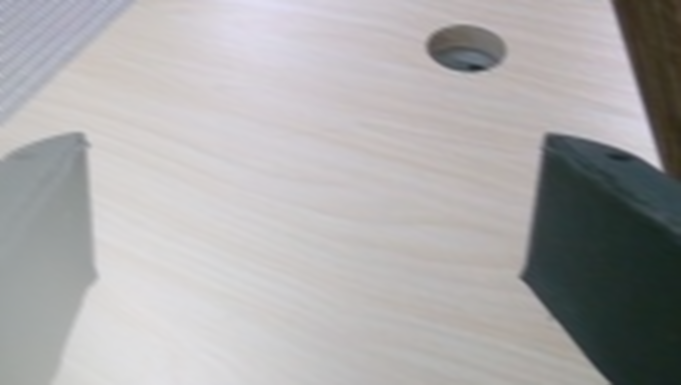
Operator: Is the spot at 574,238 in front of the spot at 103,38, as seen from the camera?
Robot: Yes.
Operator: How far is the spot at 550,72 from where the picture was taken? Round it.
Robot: That's 42 centimetres.
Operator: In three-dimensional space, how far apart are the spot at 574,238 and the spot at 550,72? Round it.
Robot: Best guess: 35 centimetres.
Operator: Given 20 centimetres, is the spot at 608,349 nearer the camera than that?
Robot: Yes.
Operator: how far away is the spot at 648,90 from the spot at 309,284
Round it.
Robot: About 20 centimetres apart.
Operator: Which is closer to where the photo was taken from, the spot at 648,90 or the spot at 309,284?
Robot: The spot at 648,90 is closer to the camera.
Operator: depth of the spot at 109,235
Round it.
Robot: Maybe 34 centimetres.
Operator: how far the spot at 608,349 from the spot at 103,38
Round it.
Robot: Estimated: 44 centimetres.
